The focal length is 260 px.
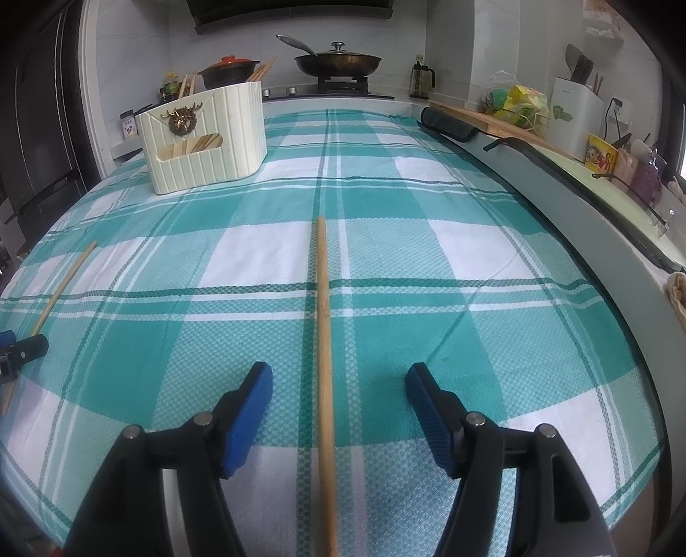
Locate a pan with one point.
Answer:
[339, 62]

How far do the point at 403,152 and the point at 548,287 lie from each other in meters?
0.30

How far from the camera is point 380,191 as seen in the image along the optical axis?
0.26 metres

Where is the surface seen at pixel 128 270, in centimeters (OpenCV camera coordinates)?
(-18.1, -2.3, 17.4)

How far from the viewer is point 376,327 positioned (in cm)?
14.1

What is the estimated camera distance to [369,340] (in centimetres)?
13.5

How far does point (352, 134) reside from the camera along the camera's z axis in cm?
44.4

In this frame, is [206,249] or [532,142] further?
[532,142]

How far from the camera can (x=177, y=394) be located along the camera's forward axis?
0.357 feet

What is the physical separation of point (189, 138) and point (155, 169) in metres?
0.07

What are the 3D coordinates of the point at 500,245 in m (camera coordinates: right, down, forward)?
(0.142, -0.044, 0.196)

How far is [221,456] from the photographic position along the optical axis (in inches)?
2.37

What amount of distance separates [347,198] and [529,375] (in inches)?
8.41

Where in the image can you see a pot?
(230, 73)

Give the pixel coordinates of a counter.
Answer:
[580,187]

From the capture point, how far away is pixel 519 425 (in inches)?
3.75

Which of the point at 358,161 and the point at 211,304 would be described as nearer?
the point at 211,304

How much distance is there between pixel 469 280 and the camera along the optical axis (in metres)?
0.17

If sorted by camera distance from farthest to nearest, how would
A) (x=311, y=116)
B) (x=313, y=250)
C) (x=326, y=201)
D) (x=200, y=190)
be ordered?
(x=311, y=116), (x=200, y=190), (x=326, y=201), (x=313, y=250)

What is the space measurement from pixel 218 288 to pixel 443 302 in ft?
0.47
